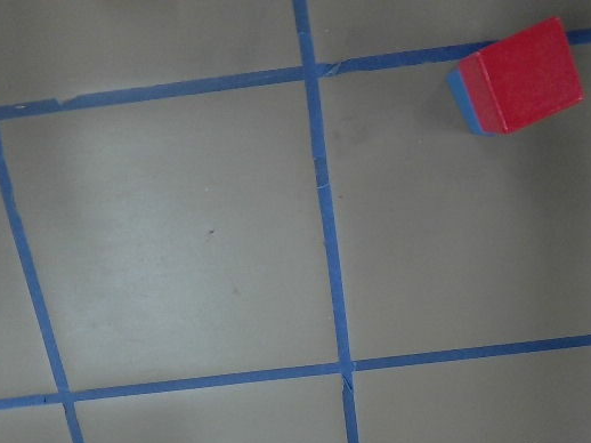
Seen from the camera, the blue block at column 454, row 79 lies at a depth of 14.5 inches.
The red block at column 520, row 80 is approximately 2.5 inches in width.
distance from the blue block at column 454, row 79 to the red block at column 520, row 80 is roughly 2.6 inches
